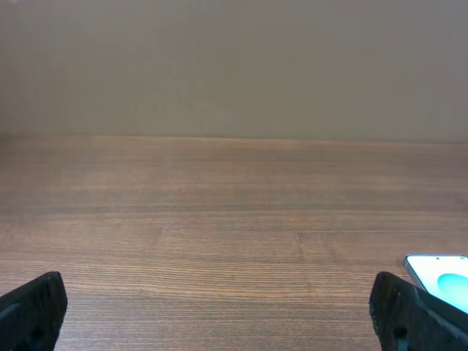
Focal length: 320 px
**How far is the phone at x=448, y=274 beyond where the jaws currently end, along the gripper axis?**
17.1 centimetres from the fingertips.

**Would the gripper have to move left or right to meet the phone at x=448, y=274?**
That's right.

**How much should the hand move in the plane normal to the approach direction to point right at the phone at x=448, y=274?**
It's 23.0 centimetres to the right and 15.7 centimetres down.

